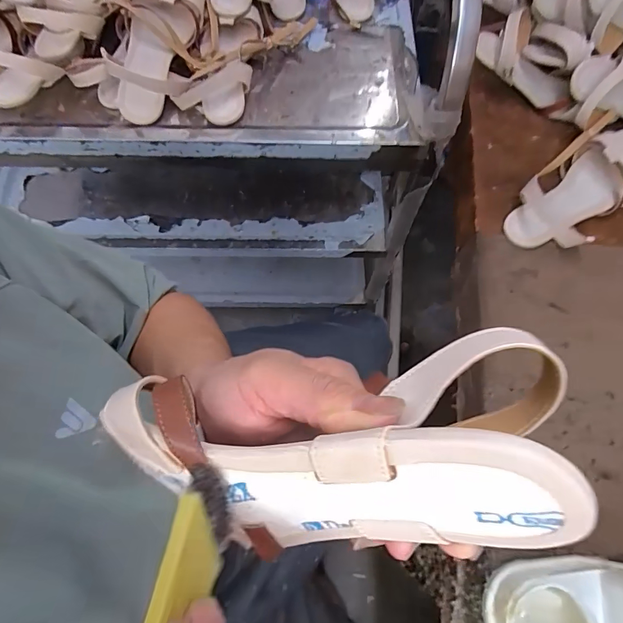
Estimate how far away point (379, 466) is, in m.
0.14
